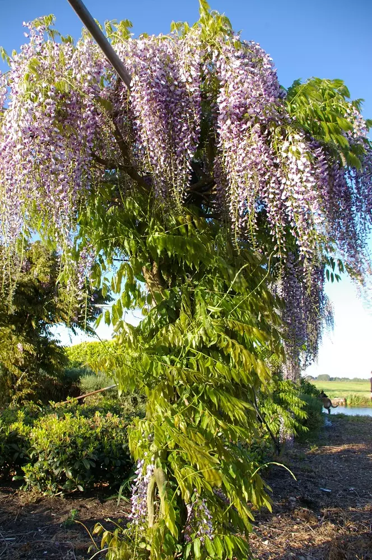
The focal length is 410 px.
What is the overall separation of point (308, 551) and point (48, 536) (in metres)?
2.04

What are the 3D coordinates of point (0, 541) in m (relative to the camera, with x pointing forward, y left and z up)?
(2.98, 1.35, -1.90)

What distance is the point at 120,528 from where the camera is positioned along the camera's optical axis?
2072 millimetres

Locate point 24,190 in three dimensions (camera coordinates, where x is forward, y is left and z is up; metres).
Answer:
(2.03, 0.80, 0.44)

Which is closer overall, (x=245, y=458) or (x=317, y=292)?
(x=245, y=458)

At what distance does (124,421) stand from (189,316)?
10.2 ft

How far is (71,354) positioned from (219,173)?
10149 mm

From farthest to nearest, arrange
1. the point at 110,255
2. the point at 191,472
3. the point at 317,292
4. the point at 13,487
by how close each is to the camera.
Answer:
the point at 13,487, the point at 317,292, the point at 110,255, the point at 191,472

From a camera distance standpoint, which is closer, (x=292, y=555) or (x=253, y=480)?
(x=253, y=480)

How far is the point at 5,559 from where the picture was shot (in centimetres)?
273

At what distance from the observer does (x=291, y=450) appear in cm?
734

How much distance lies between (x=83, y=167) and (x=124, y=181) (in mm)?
327

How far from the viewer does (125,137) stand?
2.33m

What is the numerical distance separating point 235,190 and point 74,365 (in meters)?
9.44

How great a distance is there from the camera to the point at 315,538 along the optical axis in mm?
3537

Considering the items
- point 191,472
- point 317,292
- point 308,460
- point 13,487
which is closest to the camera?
point 191,472

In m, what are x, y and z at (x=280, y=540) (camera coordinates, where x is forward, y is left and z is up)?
(3.44, -0.79, -2.18)

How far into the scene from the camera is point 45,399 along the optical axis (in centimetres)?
730

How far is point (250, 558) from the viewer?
2.18m

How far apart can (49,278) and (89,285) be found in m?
5.10

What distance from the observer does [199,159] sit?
8.11 feet

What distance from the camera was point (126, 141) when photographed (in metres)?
2.33

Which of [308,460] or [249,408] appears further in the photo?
[308,460]
